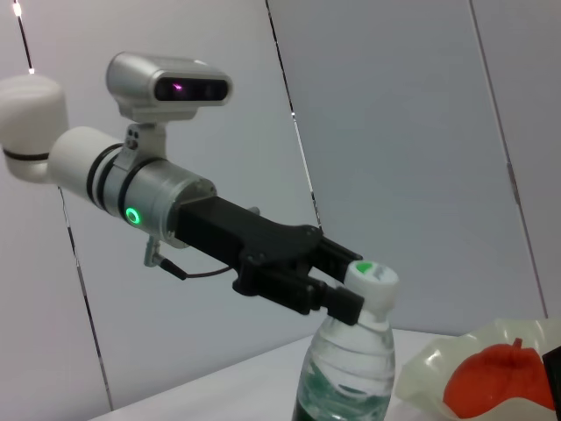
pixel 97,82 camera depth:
808 millimeters
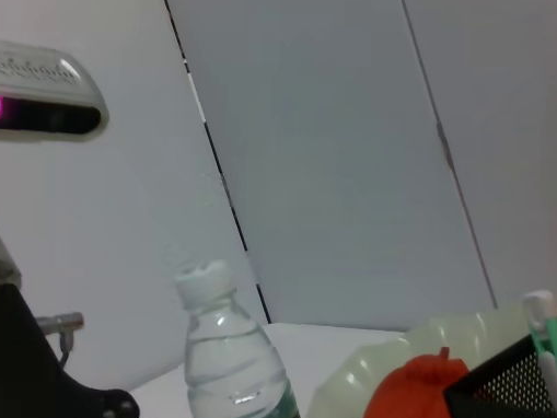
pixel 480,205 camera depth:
597 millimeters
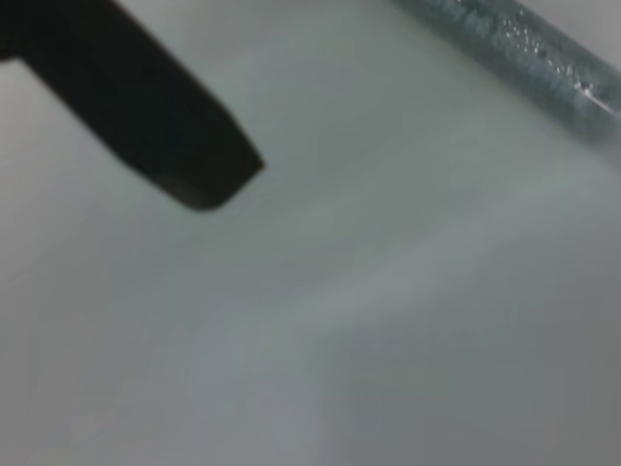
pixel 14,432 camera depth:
221 millimeters
